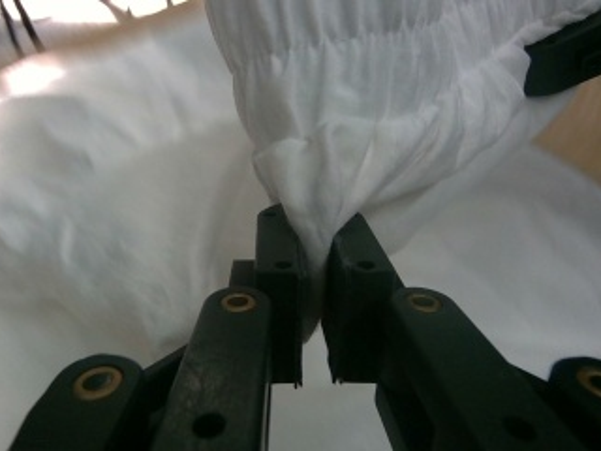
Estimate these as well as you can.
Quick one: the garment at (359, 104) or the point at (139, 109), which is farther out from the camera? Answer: point at (139, 109)
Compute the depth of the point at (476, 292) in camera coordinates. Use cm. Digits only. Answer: 26.4
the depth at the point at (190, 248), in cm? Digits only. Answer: 26.3
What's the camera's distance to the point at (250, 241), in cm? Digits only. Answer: 27.5
